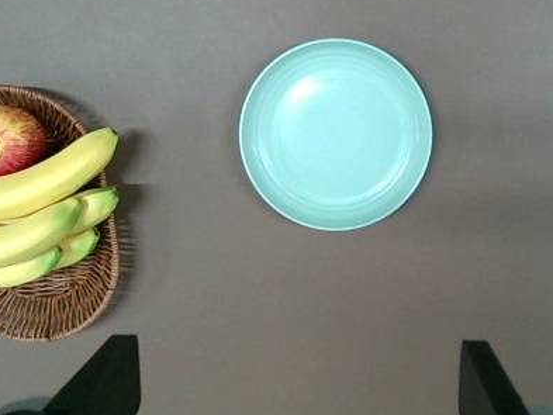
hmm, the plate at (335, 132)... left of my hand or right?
right
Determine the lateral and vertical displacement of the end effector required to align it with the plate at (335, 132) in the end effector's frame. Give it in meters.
0.010 meters right, 0.059 meters up
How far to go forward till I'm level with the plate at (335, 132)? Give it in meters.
0.423 meters
